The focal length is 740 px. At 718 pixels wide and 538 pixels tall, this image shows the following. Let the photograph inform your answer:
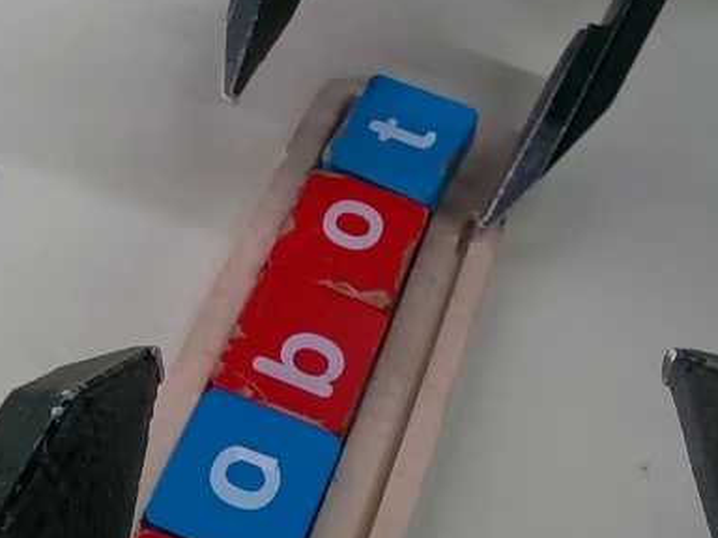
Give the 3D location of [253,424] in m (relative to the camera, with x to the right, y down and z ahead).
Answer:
(-0.022, 0.033, 0.154)

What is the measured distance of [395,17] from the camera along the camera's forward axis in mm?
233

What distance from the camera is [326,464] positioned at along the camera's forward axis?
0.152 metres

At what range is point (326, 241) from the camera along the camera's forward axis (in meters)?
0.178

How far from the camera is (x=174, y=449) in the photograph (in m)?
0.150

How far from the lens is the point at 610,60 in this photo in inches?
6.97

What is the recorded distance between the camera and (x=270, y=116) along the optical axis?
21.0 cm

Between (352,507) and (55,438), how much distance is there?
95 millimetres

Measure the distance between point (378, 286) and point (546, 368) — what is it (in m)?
0.046

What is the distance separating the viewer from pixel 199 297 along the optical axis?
7.10 inches

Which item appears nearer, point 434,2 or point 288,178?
point 288,178

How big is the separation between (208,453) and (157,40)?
130 mm

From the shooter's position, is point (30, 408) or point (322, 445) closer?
point (30, 408)

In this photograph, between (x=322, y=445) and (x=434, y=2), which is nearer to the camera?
(x=322, y=445)

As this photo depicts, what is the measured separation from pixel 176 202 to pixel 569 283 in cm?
10.4

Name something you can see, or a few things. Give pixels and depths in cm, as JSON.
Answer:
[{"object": "tray", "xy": [408, 432], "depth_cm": 16.4}]

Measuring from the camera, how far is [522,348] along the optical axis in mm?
181

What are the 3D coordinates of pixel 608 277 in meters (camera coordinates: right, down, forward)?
(0.065, 0.002, 0.193)
